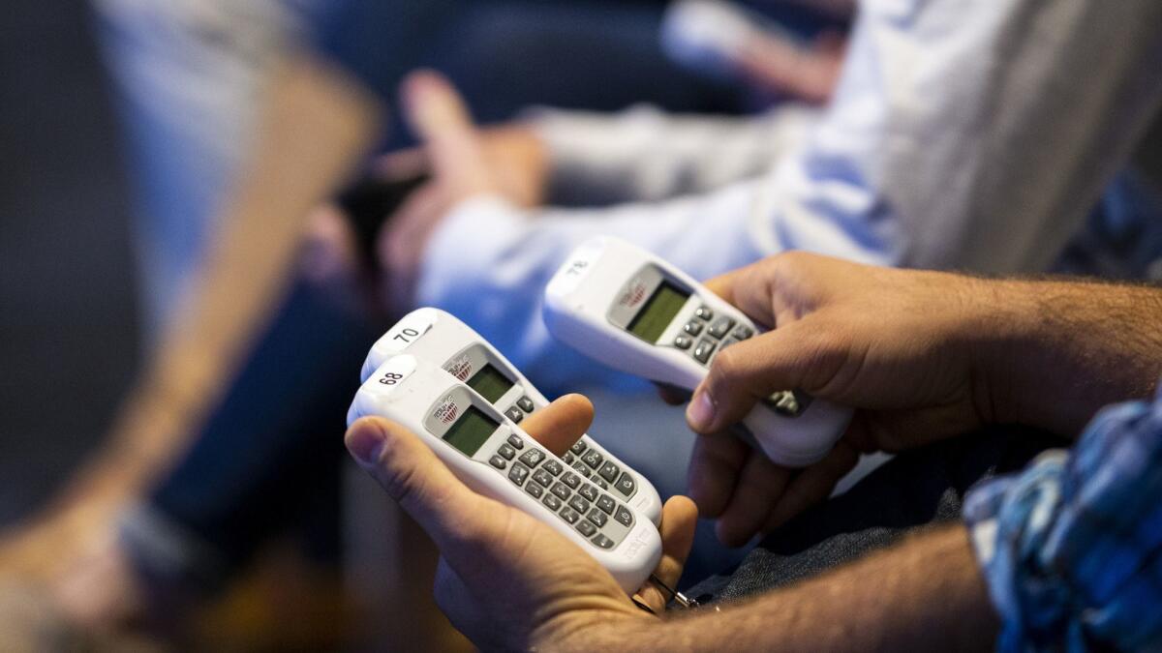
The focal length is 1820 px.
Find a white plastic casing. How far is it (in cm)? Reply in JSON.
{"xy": [441, 408], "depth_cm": 69.3}
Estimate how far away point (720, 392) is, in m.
0.737
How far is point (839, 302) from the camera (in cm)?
74.2
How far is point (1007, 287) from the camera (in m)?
0.751
